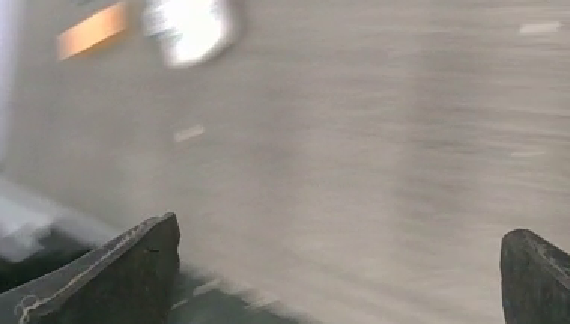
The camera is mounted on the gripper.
deeper object, the point at [121, 83] vs the point at [11, 285] = point at [121, 83]
depth to the point at [479, 256] (centimetres) = 32.7
camera range to the point at [140, 190] (centimetres) = 53.3
range to the point at [424, 253] (centimetres) = 35.0
the point at [11, 285] distance from the point at [424, 253] (centimetres) = 29.7
Euclidean distance the point at [121, 83] to the point at [479, 256] (centimetres) = 34.7
the point at [495, 62] range from camera (centimetres) = 32.3
